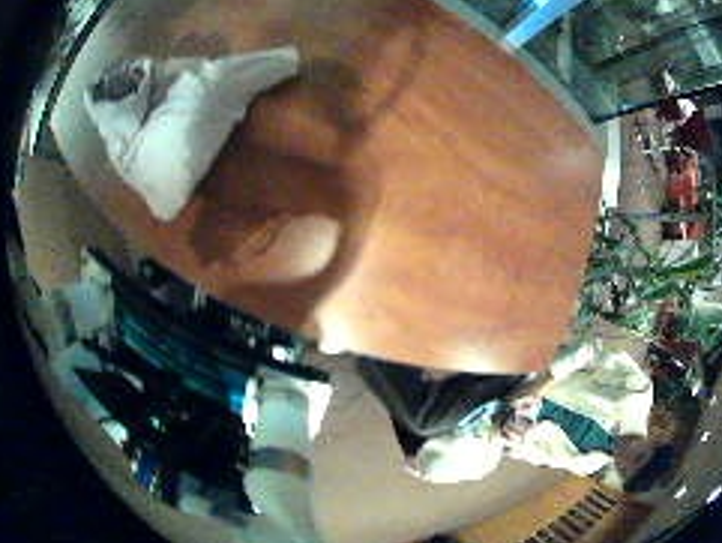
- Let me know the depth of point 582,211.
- Around 34.0 centimeters.
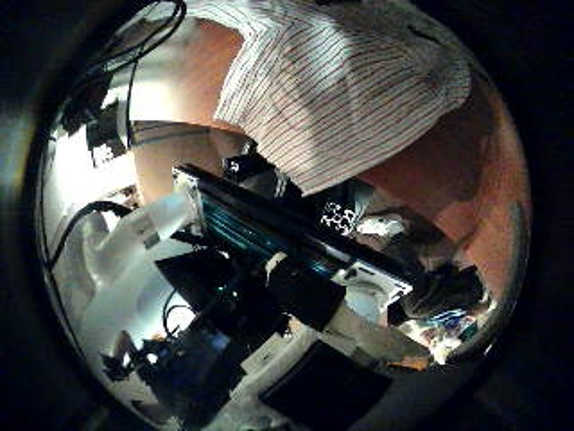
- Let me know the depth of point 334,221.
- Around 23.0 centimeters.
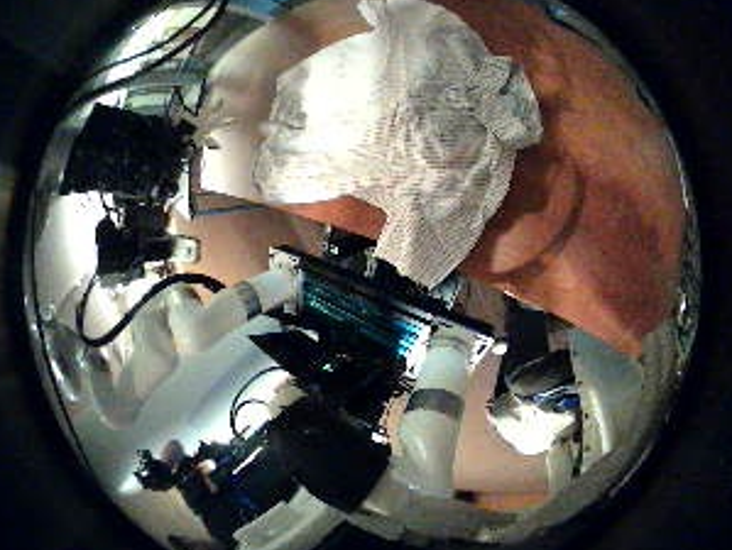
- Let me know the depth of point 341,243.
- Around 48.0 centimeters.
